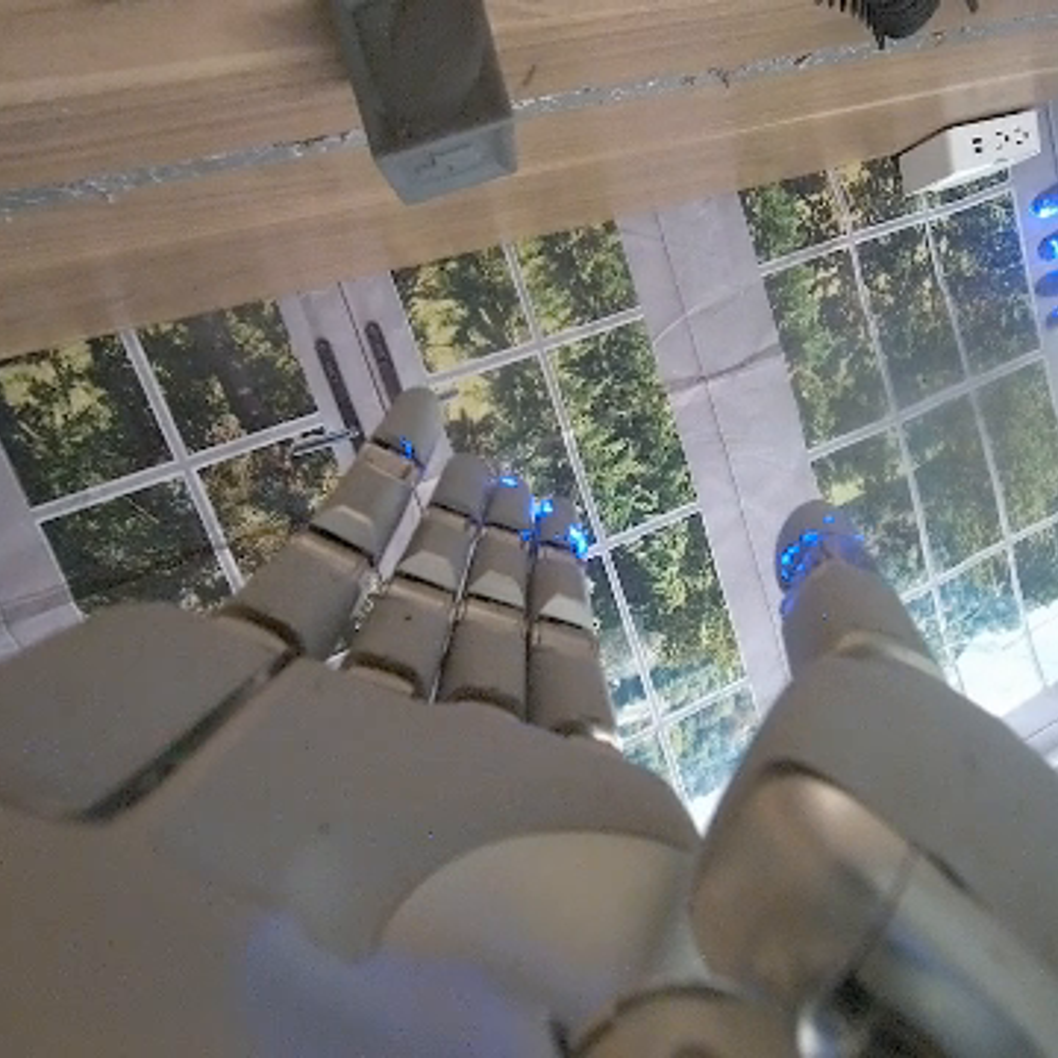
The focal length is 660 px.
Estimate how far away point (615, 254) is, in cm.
65.6
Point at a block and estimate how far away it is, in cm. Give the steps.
Position in the image: (421, 83)
Edge pixels: (361, 106), (500, 69)
Size in pixels = √((500 − 361)² + (106 − 69)²) = 144 px
Actual size ≈ 5.1 cm
Depth = focal length × actual size ÷ size in pixels = 660 × 5.1 ÷ 144 = 23.4 cm
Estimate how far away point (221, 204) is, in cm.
36.2
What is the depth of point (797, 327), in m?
0.728
